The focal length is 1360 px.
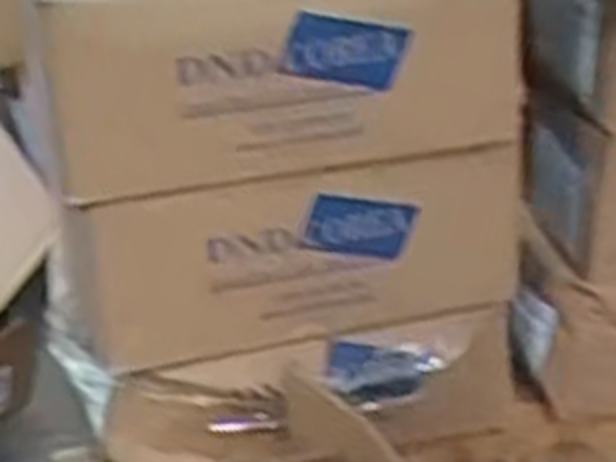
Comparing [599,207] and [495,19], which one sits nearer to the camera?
[495,19]

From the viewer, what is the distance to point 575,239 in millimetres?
1033

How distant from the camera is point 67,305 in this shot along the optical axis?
1.036 metres

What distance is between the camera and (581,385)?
3.643ft

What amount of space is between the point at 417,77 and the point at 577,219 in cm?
22.1

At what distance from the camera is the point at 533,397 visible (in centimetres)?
112.2

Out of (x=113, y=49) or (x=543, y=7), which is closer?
(x=113, y=49)

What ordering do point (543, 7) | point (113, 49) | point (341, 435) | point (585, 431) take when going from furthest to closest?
point (585, 431), point (543, 7), point (341, 435), point (113, 49)

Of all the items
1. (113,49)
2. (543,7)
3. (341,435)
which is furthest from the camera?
(543,7)

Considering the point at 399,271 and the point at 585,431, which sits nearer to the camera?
the point at 399,271

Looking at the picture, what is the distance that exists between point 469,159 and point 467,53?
8.2 centimetres

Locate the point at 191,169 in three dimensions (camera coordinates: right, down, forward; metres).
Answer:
(-0.075, -0.040, 0.867)

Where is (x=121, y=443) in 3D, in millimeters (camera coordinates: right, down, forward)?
(-138, 156, 992)

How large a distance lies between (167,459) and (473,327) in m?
0.247

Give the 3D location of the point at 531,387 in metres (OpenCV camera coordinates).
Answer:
(0.182, 0.128, 1.116)

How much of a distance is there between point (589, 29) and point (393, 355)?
26.8cm

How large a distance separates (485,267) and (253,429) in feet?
0.673

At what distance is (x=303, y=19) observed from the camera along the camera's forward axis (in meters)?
0.819

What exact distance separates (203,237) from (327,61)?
0.486ft

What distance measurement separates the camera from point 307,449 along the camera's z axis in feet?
3.041

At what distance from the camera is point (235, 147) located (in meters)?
0.864

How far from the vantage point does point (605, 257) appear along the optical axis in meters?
1.032

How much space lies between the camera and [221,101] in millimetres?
845
